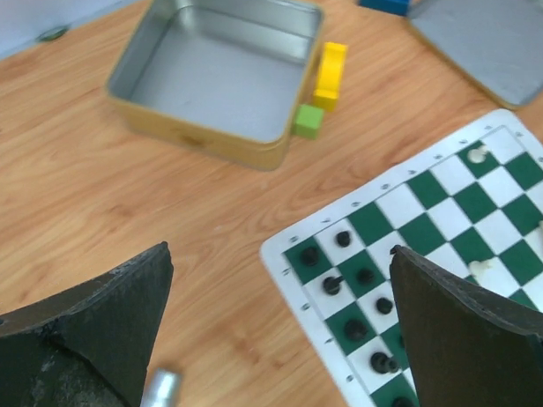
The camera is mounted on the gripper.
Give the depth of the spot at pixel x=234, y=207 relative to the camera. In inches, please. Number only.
15.3
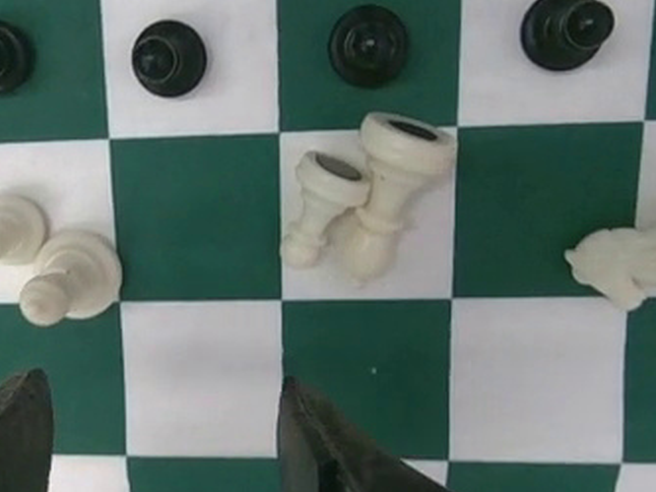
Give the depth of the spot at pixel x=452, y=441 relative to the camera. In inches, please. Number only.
7.8
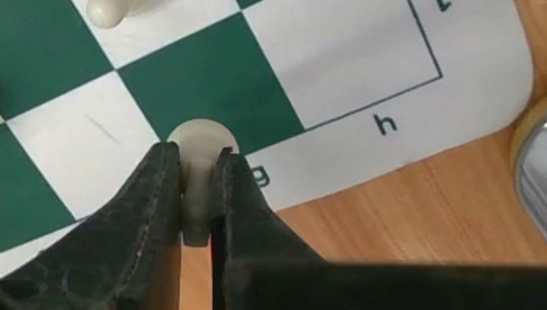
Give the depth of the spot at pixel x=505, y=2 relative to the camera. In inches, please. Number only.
6.2
